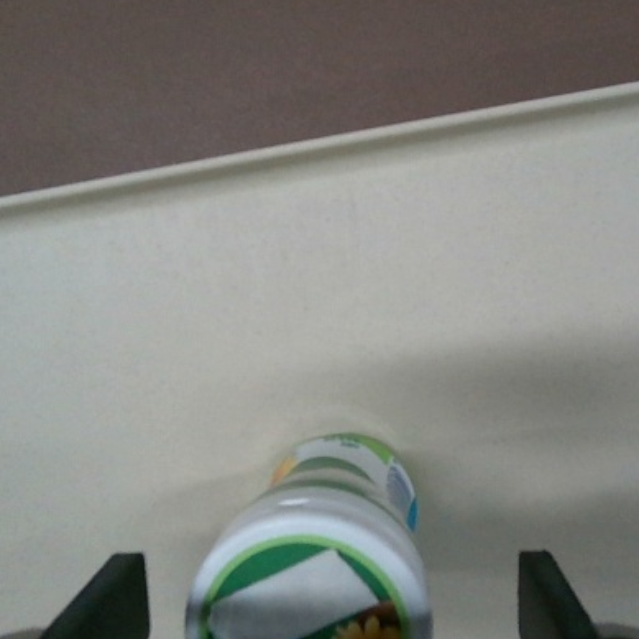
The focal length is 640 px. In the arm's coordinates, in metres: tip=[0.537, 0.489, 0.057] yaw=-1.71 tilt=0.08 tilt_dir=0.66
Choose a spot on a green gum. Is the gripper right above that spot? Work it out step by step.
Green gum: at (308, 629)
Where the gripper would land: (335, 556)
Error right in the image: about -0.004 m
Error up in the image: about -0.008 m
Image right, in the arm's axes = (cos(yaw), sin(yaw)) = (cos(-1.71), sin(-1.71)) = (-0.139, -0.990)
Image up, in the arm's axes = (-sin(yaw), cos(yaw)) = (0.990, -0.139)
Move = error right * image right + error up * image up = -0.004 * (-0.139, -0.990) + (-0.008) * (0.990, -0.139) = (-0.007, 0.005) m
New position = tip + move = (0.537, 0.489) + (-0.007, 0.005) = (0.530, 0.494) m
Distance to move = sqrt((-0.007)^2 + 0.005^2) = 0.009 m
Lined up (within 0.02 m)? 0.009 < 0.02, so yes
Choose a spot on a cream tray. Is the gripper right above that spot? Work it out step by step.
Cream tray: at (580, 322)
Where the gripper would land: (335, 556)
Error right in the image: about 0.075 m
Error up in the image: about 0.053 m
Image right, in the arm's axes = (cos(yaw), sin(yaw)) = (cos(-1.71), sin(-1.71)) = (-0.139, -0.990)
Image up, in the arm's axes = (-sin(yaw), cos(yaw)) = (0.990, -0.139)
Move = error right * image right + error up * image up = 0.075 * (-0.139, -0.990) + 0.053 * (0.990, -0.139) = (0.042, -0.082) m
New position = tip + move = (0.537, 0.489) + (0.042, -0.082) = (0.579, 0.407) m
Distance to move = sqrt(0.042^2 + (-0.082)^2) = 0.092 m
Lined up (within 0.02 m)? 0.092 >= 0.02, so no
